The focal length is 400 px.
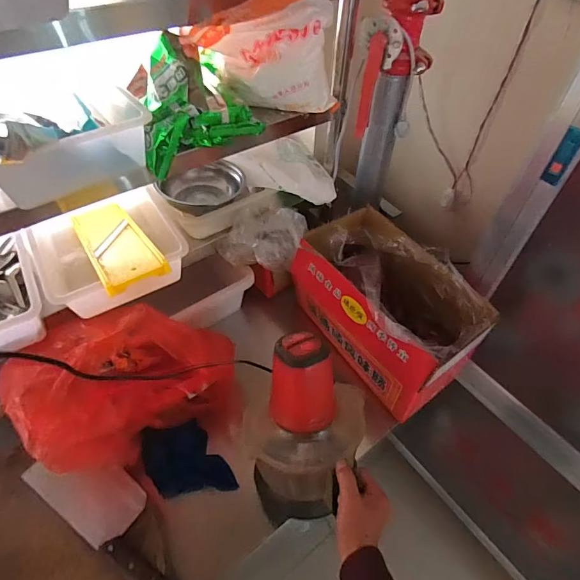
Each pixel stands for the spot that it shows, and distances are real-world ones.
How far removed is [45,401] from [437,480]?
1.176 m

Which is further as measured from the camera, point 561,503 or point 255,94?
point 561,503

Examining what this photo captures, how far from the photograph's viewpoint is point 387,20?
639 millimetres

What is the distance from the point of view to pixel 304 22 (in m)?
0.612

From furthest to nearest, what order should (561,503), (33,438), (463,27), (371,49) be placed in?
(561,503), (463,27), (371,49), (33,438)

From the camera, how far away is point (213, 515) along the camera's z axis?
128.6 cm

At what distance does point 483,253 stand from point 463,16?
48.4cm

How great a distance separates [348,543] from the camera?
0.545m

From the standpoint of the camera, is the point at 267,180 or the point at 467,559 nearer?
the point at 267,180

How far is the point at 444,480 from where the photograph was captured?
127.5 centimetres

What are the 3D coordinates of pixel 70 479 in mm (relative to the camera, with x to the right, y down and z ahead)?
(-367, 313, 699)

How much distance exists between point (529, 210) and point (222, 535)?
1.251 meters

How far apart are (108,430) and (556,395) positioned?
131.6cm

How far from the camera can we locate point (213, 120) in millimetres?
648

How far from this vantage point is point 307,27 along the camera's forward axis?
630 mm

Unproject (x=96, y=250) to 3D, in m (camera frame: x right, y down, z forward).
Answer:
(-0.337, -0.073, 0.705)

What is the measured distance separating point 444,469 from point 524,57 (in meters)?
1.141

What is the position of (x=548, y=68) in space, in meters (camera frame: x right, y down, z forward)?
(0.467, -0.403, 0.674)

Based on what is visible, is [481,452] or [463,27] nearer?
[463,27]

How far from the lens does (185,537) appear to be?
1260mm

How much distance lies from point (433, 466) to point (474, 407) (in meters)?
0.331

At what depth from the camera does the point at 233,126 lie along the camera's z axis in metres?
0.671

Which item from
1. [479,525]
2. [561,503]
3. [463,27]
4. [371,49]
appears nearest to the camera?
[371,49]
